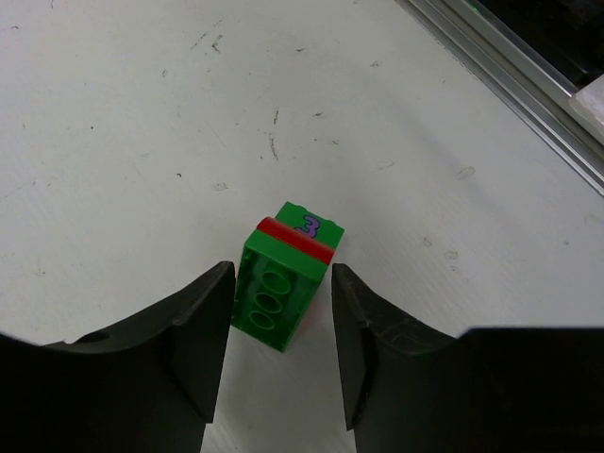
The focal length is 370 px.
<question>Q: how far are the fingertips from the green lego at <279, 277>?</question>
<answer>approx 0.5 centimetres</answer>
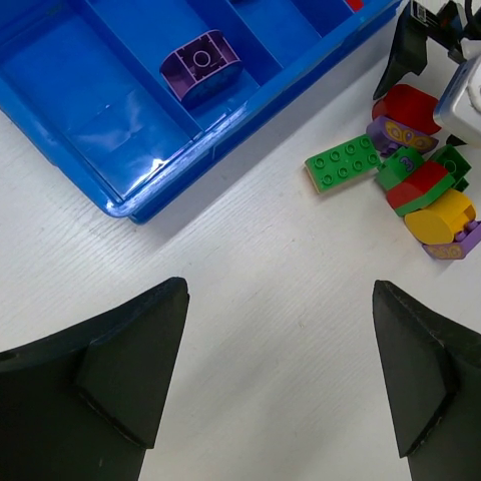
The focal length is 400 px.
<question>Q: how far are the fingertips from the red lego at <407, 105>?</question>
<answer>approx 28.4 centimetres</answer>
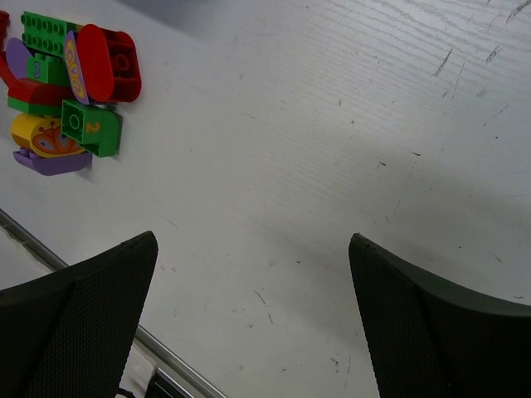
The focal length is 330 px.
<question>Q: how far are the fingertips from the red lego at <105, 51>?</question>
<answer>approx 22.8 centimetres</answer>
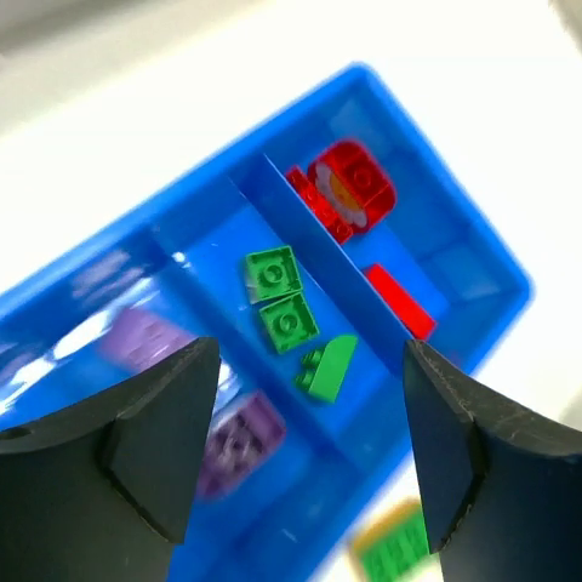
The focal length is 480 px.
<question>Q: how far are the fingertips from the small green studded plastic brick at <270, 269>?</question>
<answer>approx 17.9 centimetres</answer>
